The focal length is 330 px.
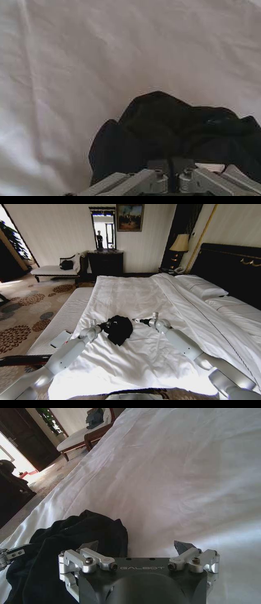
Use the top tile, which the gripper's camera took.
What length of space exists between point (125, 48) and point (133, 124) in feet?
0.71

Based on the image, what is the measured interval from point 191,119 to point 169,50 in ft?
0.78

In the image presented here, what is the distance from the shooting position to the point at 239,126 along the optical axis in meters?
0.28

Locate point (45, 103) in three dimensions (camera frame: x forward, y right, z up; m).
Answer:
(0.291, -0.075, -0.005)

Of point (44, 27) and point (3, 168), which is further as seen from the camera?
point (44, 27)

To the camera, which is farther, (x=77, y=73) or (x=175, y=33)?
(x=175, y=33)

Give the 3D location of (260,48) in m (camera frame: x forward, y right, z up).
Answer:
(0.692, 0.284, 0.108)

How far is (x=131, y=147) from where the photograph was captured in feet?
0.73

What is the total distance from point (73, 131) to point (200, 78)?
0.24 metres

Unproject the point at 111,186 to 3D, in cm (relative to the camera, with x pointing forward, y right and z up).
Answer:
(14.5, -0.8, -3.9)

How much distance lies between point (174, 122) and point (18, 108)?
0.427ft

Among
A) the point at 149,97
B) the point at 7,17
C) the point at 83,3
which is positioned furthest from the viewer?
the point at 83,3

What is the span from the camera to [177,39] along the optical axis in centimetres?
55.9

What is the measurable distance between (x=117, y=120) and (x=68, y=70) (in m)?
0.08

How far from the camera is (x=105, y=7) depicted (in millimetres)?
565

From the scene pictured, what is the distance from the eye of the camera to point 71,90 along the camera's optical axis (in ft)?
1.05

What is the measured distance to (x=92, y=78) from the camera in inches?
14.00

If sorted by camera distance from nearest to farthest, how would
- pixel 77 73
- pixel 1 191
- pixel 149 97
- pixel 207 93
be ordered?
pixel 1 191 < pixel 149 97 < pixel 77 73 < pixel 207 93

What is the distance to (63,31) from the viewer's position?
421 mm

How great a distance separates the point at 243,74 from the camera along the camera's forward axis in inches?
21.13

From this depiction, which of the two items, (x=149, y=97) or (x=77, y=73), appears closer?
(x=149, y=97)

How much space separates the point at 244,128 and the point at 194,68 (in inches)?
8.70

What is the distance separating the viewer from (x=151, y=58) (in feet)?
1.51
